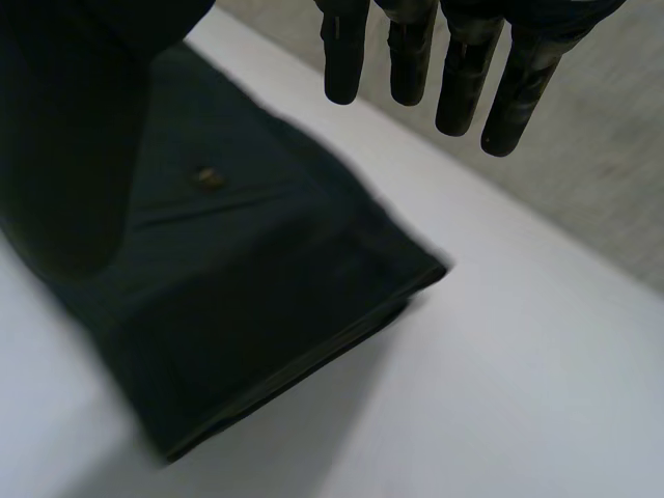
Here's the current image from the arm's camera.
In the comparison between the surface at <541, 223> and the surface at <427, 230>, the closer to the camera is the surface at <427, 230>.
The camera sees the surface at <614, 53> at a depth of 0.520m.
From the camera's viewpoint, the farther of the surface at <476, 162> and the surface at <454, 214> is the surface at <476, 162>.
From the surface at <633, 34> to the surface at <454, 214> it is 0.311m.
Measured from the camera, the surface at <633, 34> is 0.506m away.
